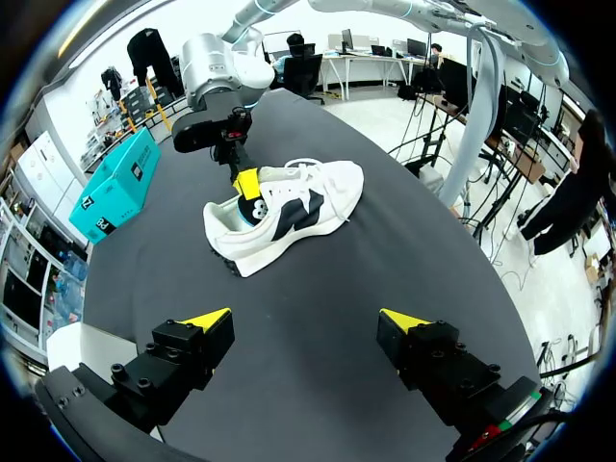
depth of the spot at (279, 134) 561 mm
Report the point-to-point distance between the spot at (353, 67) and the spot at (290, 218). 3922 mm
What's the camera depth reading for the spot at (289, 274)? 305 mm
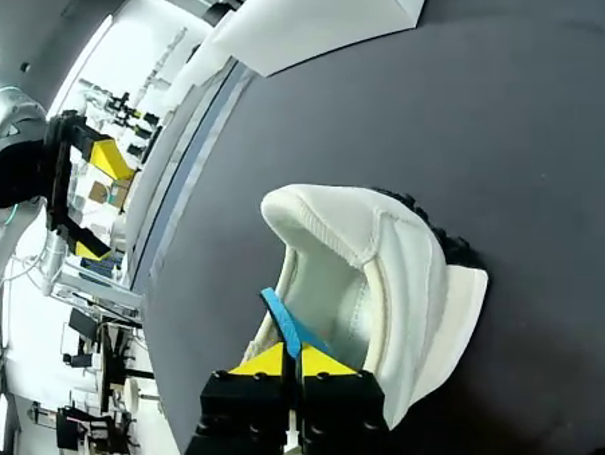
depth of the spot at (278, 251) 295 mm
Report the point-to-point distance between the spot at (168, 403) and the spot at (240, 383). 454 mm
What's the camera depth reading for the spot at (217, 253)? 405 mm
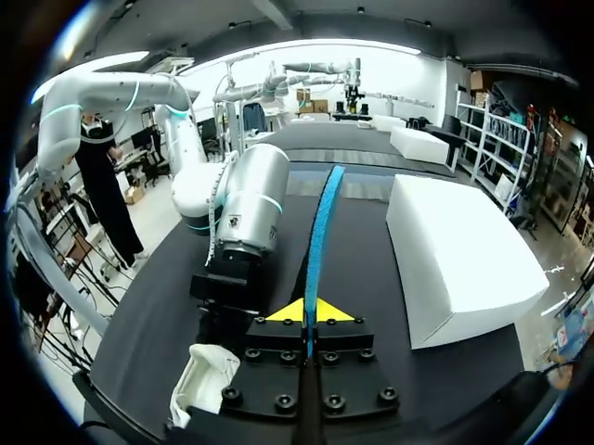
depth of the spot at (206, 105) 3842 mm
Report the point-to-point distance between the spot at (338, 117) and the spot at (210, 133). 2222 mm
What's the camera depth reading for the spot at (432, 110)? 3144 mm
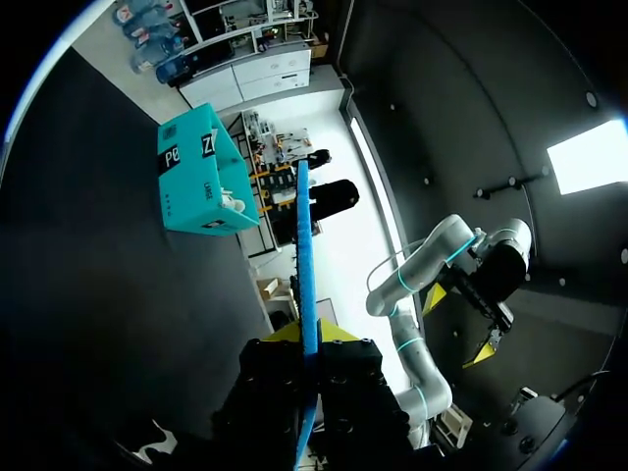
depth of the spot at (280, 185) 2908 mm
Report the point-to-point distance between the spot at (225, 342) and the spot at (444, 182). 3159 mm
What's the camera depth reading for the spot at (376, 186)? 3124 mm
